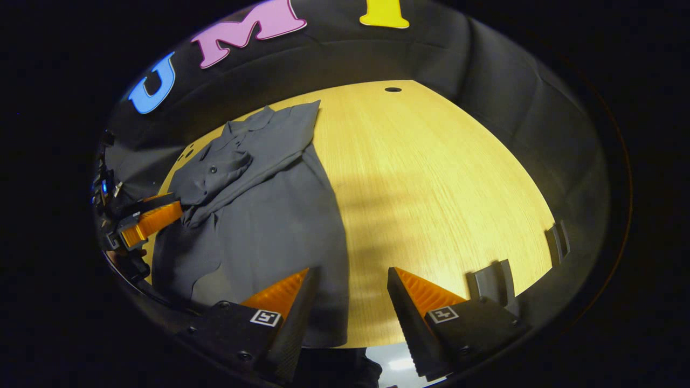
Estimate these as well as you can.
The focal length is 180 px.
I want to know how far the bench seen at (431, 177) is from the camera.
222mm
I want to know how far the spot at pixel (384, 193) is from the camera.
221mm
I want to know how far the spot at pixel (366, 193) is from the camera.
227mm
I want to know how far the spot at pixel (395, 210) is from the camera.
204mm
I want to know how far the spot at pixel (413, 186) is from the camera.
219mm
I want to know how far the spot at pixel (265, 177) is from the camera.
248mm
